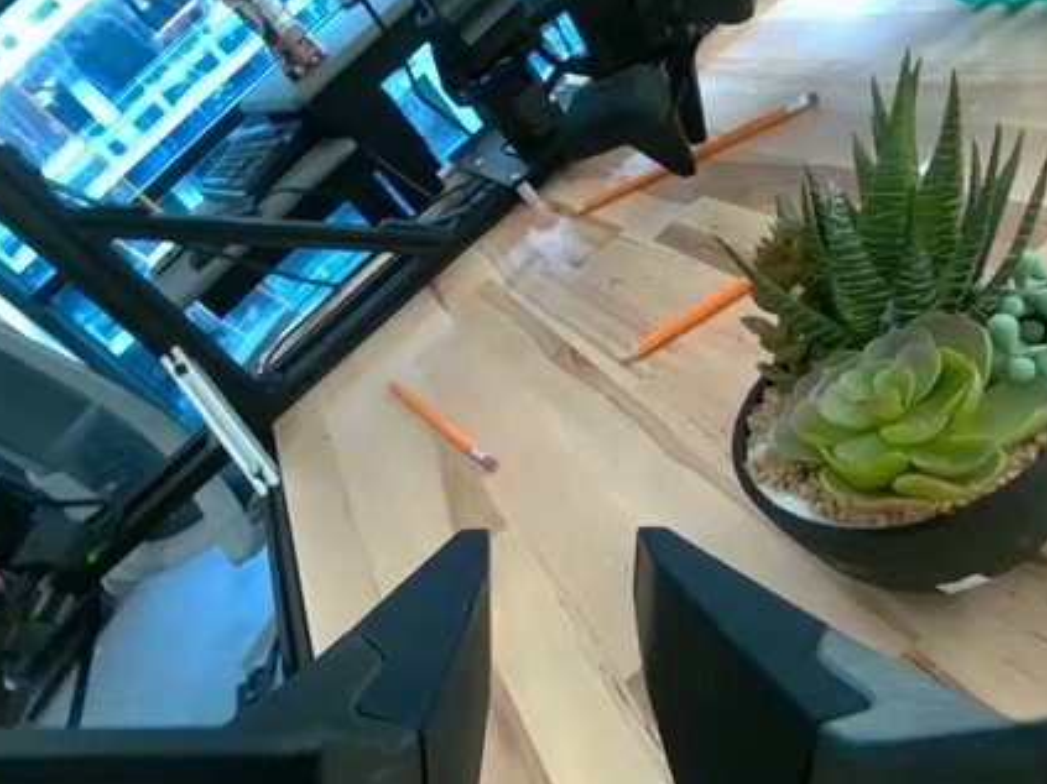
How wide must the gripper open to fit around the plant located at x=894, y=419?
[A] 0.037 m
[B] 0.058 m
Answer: [B] 0.058 m
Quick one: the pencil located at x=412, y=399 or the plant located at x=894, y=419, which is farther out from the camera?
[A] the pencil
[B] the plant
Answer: [A] the pencil
